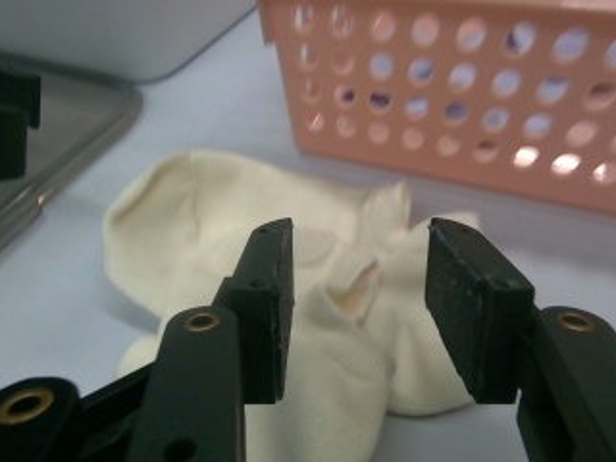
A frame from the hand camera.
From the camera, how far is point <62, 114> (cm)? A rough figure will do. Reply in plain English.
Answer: Point <62, 114> sits 24 centimetres from the camera.
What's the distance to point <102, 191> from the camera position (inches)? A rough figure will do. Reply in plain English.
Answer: Point <102, 191> has a depth from the camera of 8 inches.
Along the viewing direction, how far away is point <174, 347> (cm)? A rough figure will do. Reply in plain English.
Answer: From the viewpoint of this photo, point <174, 347> is 6 centimetres away.
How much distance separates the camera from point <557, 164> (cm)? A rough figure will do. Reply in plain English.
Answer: The z-distance from the camera to point <557, 164> is 16 centimetres.
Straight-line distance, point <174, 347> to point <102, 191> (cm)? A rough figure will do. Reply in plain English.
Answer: The distance of point <174, 347> from point <102, 191> is about 17 centimetres.
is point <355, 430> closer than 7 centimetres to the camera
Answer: No.
